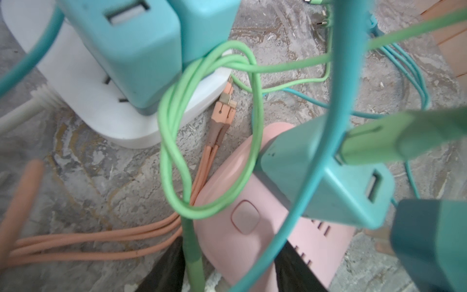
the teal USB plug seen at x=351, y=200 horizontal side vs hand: right
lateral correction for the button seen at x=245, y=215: right
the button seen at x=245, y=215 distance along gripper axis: 0.7 centimeters
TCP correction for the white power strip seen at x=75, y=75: 7.5 centimeters to the left and 8.2 centimeters up
